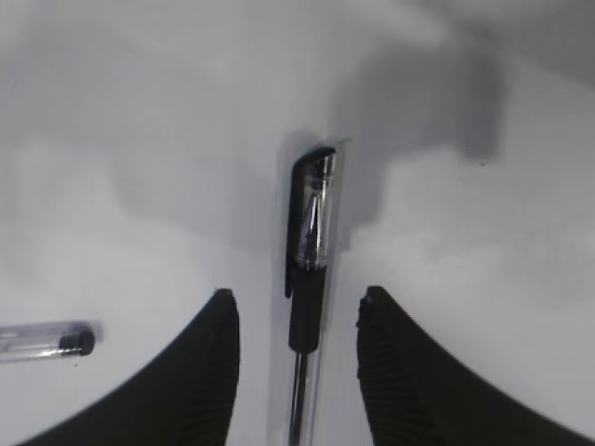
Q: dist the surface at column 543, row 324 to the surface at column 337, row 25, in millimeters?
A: 116 mm
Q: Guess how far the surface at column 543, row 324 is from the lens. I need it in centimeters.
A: 15.2 cm
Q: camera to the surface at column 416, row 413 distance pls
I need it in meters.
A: 0.070 m
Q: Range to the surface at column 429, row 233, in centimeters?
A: 14.4 cm
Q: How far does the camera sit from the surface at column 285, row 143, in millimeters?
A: 138 mm
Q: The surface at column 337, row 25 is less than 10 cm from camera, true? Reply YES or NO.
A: NO
